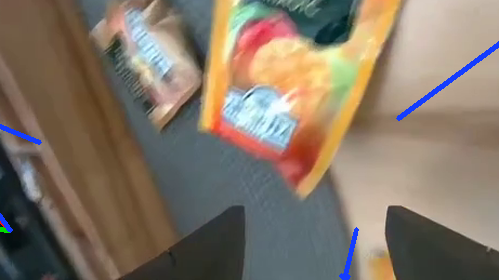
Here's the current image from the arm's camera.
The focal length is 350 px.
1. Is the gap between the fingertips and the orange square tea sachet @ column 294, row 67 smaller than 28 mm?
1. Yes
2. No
2
